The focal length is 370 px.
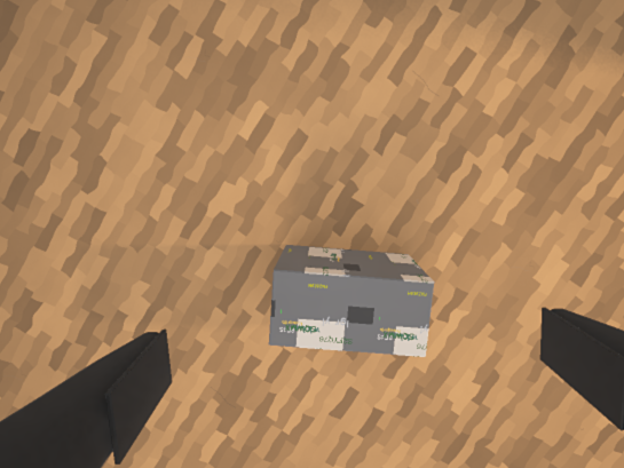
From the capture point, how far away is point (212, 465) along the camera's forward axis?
0.343 m

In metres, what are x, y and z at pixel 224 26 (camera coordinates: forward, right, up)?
(0.276, -0.065, 0.158)

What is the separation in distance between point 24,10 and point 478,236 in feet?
1.280

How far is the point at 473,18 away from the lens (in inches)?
10.53

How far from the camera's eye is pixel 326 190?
0.295m

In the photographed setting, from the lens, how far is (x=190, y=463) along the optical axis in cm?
34.4

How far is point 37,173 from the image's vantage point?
0.302 m

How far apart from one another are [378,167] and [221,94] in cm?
13.5

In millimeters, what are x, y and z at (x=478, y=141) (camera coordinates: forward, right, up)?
(284, 131, 74)

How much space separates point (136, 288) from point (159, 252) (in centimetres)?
3.7

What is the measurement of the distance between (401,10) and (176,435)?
39.4 centimetres

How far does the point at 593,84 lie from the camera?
0.272 m

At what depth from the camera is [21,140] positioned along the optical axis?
29.8 centimetres

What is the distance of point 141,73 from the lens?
0.935 feet

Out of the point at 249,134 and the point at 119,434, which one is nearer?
the point at 119,434

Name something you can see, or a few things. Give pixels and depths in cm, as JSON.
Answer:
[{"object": "box", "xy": [350, 301], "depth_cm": 23.3}]

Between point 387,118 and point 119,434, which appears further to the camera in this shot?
point 387,118
